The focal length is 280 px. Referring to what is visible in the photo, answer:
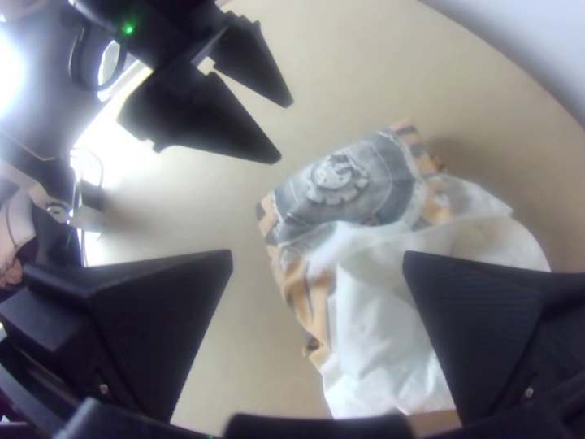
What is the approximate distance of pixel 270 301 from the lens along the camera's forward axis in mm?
295

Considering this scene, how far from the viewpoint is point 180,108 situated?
14.0cm

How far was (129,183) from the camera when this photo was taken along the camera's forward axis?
0.412 metres

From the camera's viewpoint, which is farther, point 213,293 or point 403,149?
point 403,149

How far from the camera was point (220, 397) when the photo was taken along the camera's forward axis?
0.944ft

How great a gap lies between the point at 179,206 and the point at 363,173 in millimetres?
256

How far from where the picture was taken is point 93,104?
549 mm

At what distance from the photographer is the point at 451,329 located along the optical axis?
0.069m

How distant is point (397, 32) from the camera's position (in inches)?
12.71

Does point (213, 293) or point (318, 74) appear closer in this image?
point (213, 293)

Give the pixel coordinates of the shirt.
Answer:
(384, 308)

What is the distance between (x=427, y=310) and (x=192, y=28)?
0.197 metres

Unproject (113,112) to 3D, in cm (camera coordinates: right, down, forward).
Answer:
(-40.6, -21.9, 49.4)

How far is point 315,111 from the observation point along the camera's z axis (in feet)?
1.069

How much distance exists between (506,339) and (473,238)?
165 millimetres

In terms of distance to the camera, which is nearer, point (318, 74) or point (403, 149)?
point (403, 149)

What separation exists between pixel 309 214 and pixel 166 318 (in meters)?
0.181

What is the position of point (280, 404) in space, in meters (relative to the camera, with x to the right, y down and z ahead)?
(-0.019, 0.210, 0.266)
